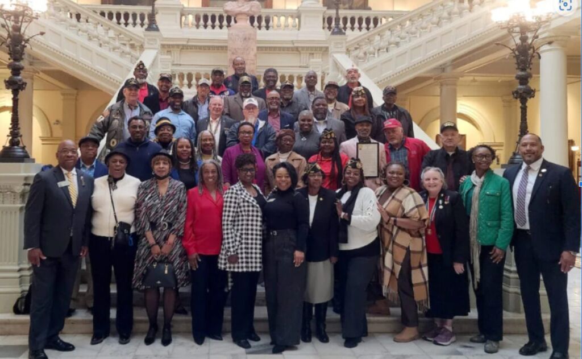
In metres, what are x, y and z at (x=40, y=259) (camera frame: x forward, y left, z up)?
(5.11, 2.35, -0.75)

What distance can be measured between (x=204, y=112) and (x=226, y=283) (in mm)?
3364

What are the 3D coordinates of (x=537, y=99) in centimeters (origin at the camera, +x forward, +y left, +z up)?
(1972, -893, 288)

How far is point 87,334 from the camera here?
19.3ft

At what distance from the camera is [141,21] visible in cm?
1728

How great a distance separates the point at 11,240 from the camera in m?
6.22

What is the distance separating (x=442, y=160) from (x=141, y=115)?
3841 millimetres

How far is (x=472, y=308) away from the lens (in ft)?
21.6

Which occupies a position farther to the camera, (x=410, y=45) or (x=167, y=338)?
(x=410, y=45)

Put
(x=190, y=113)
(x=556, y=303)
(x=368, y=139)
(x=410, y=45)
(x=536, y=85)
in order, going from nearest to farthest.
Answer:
(x=556, y=303) → (x=368, y=139) → (x=190, y=113) → (x=410, y=45) → (x=536, y=85)

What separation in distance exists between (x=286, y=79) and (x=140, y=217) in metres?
8.04

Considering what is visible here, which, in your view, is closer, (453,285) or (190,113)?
(453,285)

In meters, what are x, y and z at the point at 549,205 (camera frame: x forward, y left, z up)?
(5.22, -2.48, -0.25)

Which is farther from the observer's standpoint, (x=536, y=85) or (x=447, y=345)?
(x=536, y=85)

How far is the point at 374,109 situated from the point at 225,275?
3.52 metres

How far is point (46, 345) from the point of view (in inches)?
214

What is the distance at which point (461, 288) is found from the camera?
5746 millimetres

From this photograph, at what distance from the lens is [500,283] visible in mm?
5582

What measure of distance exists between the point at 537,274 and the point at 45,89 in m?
18.6

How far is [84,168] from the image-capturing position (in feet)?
19.9

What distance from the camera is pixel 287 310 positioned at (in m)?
5.41

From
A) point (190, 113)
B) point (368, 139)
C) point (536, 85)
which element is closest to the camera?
point (368, 139)

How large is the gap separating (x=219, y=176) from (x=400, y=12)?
13.5m
